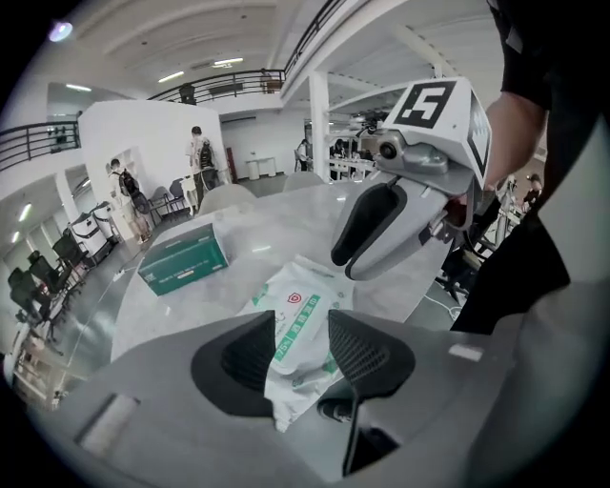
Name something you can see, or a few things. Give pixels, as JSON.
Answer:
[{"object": "pack", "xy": [300, 325]}]

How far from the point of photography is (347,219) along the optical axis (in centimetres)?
14.6

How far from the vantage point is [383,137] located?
0.360 feet

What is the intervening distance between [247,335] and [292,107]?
6.241m

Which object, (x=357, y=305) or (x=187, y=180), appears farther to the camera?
(x=187, y=180)

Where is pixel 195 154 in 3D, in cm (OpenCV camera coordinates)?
(-221.4, -175.7, 227.0)

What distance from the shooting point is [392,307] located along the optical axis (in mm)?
190

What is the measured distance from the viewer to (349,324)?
0.069 m

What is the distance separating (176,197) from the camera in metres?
2.719

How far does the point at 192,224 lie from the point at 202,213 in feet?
0.732

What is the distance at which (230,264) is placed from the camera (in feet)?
0.947

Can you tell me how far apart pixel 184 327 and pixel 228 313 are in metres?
0.080

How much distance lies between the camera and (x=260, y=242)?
1.173 feet

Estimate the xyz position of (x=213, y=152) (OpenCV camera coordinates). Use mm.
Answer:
(-2087, -2033, 2708)

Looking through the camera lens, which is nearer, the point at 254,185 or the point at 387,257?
the point at 387,257

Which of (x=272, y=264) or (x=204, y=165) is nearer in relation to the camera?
(x=272, y=264)

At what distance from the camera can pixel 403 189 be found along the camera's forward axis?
0.108 m

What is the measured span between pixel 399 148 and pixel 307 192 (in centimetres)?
65.2
